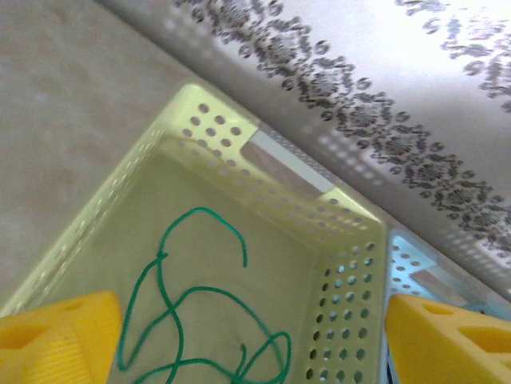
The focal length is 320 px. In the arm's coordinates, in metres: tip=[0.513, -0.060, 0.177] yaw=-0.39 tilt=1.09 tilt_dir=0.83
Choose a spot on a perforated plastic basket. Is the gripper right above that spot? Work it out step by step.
Perforated plastic basket: at (343, 240)
Where the gripper would land: (122, 346)
Error right in the image ≈ 0.172 m
Error up in the image ≈ 0.097 m
Image right, in the arm's axes = (cos(yaw), sin(yaw)) = (cos(-0.39), sin(-0.39)) = (0.925, -0.380)
Image up, in the arm's axes = (-sin(yaw), cos(yaw)) = (0.380, 0.925)
Move = error right × image right + error up × image up = 0.172 × (0.925, -0.380) + 0.097 × (0.380, 0.925) = (0.196, 0.024) m
Target = tip + move = (0.513, -0.060) + (0.196, 0.024) = (0.709, -0.036) m
Length of the move = √(0.196² + 0.024²) = 0.197 m
Lined up (within 0.02 m)? 0.197 ≥ 0.02, so no
